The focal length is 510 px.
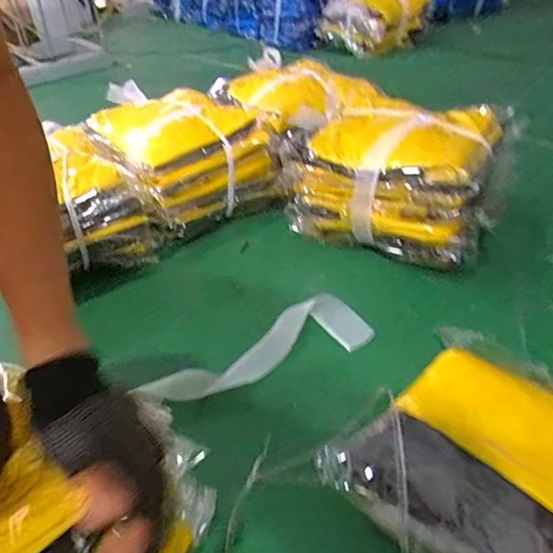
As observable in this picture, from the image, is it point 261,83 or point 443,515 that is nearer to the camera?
point 443,515

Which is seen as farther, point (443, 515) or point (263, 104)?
point (263, 104)

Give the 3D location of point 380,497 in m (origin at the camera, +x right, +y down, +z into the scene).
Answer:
(0.100, 0.214, 0.479)

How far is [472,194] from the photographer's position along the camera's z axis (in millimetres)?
774

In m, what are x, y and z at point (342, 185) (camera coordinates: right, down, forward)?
(0.105, -0.145, 0.863)

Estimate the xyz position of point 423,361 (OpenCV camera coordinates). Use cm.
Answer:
(19.6, 11.7, 69.6)

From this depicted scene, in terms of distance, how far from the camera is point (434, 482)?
1.525ft

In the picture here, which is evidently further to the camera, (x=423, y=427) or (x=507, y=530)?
(x=423, y=427)

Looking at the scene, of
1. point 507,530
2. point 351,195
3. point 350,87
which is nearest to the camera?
point 507,530

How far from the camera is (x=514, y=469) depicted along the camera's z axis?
18.98 inches

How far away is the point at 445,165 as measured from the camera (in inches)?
31.83

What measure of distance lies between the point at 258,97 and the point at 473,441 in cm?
81.1

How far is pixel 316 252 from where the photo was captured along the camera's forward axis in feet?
3.11

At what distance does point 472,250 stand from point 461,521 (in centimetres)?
48.4

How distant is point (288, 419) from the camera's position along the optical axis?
63.3cm

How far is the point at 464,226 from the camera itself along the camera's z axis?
78.9cm

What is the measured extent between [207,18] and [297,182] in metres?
2.01

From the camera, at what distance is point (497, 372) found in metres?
0.59

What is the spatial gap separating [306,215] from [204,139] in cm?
25.1

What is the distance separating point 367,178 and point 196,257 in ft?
1.13

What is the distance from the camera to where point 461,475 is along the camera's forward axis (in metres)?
0.47

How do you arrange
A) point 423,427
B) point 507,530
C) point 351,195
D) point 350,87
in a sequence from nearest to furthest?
point 507,530 < point 423,427 < point 351,195 < point 350,87

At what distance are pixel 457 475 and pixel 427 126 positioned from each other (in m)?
0.58
